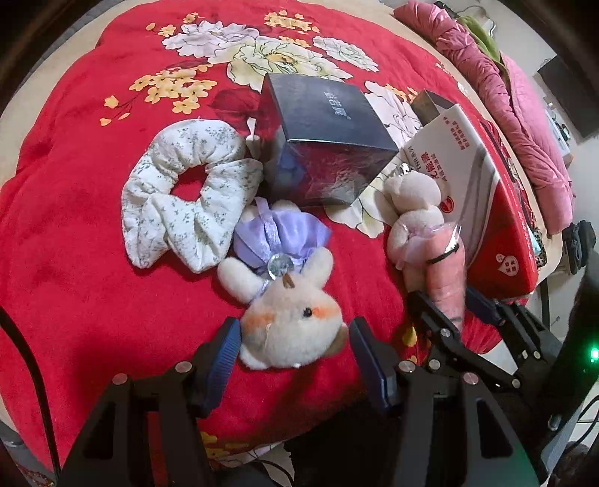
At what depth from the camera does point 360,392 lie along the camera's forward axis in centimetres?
15.3

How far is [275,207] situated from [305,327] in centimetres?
7.6

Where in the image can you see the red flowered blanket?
(75,262)

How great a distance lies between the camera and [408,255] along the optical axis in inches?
6.17

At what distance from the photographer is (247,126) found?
16.8 centimetres

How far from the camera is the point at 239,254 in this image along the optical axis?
12.8 cm

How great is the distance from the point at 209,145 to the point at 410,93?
1.099ft

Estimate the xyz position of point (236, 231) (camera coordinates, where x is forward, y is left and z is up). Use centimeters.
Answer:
(12.7, 3.4, 1.7)

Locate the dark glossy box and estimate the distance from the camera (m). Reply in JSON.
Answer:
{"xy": [326, 150], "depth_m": 0.111}

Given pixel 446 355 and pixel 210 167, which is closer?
pixel 446 355

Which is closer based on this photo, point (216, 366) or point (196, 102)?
point (216, 366)

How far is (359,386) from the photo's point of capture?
5.94 inches

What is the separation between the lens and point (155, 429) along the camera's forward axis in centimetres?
9.9

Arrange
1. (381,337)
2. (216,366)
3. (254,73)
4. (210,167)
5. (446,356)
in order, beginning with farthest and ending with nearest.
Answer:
(254,73), (381,337), (210,167), (446,356), (216,366)

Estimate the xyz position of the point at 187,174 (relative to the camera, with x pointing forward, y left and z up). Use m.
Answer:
(0.139, 0.076, 0.061)

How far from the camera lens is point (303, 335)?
0.109 meters

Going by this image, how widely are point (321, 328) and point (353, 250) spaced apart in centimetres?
7.6

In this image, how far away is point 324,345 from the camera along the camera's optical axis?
115mm

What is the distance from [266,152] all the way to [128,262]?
114 mm
